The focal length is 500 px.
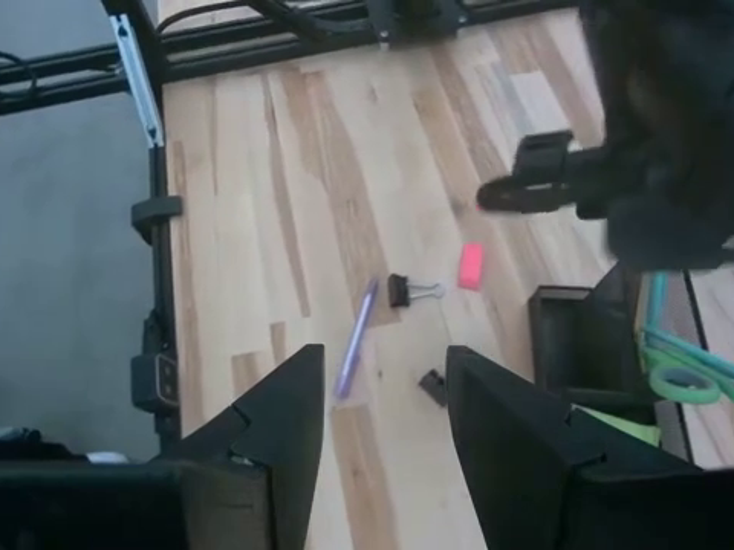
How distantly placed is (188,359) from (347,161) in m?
0.295

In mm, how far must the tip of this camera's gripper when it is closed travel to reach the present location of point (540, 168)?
250

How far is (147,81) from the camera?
598 millimetres

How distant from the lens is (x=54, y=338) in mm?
1402

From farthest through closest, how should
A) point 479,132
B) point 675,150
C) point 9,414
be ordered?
point 9,414 → point 479,132 → point 675,150

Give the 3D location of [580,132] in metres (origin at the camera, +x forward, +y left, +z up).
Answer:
(0.617, -0.259, 0.174)

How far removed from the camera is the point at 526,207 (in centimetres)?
32.7

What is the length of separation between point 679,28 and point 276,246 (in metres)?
0.434

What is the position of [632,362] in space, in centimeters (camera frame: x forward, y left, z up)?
(46.0, -24.0, -8.0)

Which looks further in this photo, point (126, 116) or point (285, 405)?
point (126, 116)

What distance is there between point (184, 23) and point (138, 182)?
1.066m

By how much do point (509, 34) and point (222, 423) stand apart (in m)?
0.751

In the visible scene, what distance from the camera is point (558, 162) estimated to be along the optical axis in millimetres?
314

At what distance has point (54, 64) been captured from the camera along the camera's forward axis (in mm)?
651

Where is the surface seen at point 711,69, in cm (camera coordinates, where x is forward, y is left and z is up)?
(16.0, -10.8, 6.4)

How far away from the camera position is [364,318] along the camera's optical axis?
0.510m

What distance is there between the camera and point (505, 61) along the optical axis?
671 millimetres

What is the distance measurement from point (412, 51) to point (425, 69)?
4.0 centimetres

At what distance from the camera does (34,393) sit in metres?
1.331

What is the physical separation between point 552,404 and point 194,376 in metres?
0.463

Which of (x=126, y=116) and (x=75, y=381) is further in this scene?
(x=126, y=116)

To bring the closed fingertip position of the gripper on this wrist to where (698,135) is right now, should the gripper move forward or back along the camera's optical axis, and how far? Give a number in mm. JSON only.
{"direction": "forward", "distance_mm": 60}

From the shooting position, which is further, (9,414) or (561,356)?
(9,414)

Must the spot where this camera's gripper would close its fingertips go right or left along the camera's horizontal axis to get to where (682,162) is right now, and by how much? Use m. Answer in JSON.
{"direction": "right", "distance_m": 0.108}

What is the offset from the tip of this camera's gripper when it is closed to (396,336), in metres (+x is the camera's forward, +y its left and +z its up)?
(0.394, -0.025, -0.044)

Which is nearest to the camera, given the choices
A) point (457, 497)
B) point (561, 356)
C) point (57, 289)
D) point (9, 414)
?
point (457, 497)

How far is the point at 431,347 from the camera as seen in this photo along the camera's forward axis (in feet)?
1.637
